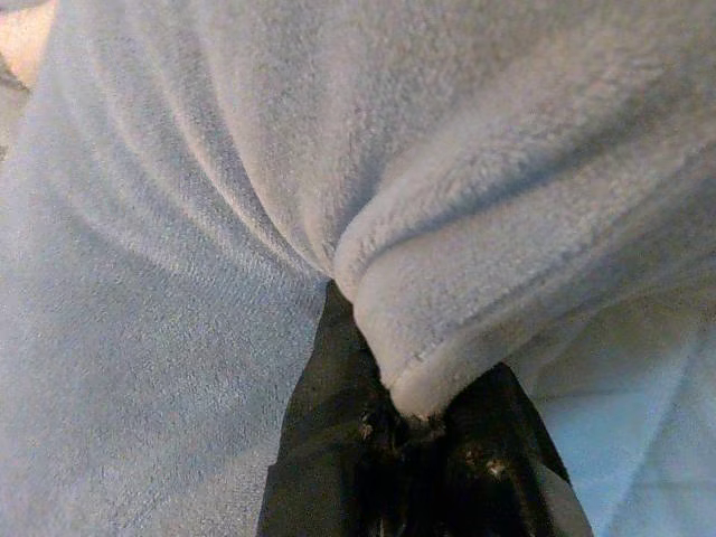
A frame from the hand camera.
(1) Need to know the nearer one: point (85, 404) or point (242, 43).
Solution: Point (242, 43)
(2) depth from camera for point (116, 224)
[centimetres]
Solution: 10.3 cm
(3) From where this photo was taken, how far away is point (373, 376)? [centimetres]
Solution: 6.3 cm
(4) At what distance from the camera does point (346, 243) appear? [centimetres]
Solution: 6.5 cm
